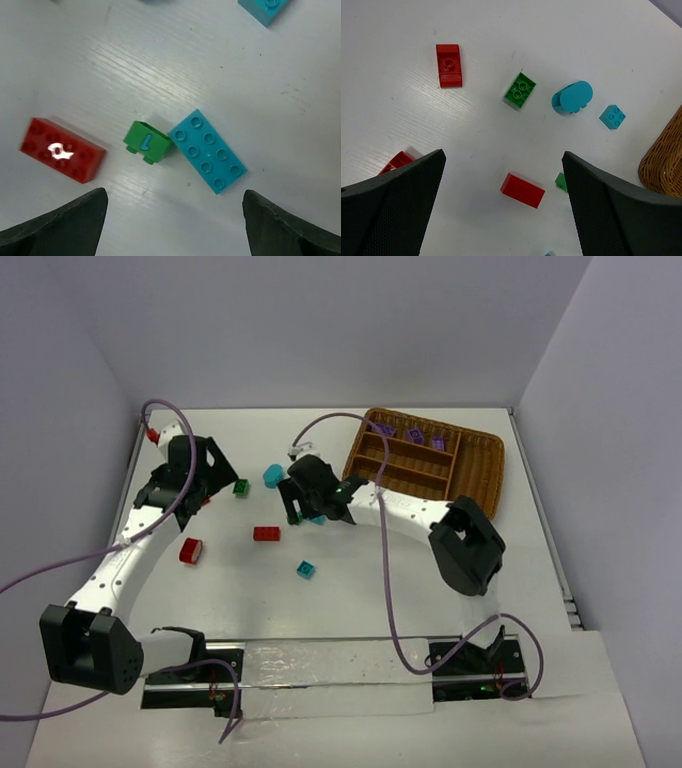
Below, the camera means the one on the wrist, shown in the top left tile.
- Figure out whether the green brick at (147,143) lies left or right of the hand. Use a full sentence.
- Relative to the gripper, the green brick at (147,143) is on the left.
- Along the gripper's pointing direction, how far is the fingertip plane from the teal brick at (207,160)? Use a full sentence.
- Looking down the gripper's axis, the fingertips are behind the teal brick at (207,160) by 5.5 cm.
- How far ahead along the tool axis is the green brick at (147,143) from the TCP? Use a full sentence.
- The fingertips would come level with the green brick at (147,143) after a forward move of 5.8 cm.
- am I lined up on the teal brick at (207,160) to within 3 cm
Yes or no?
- no
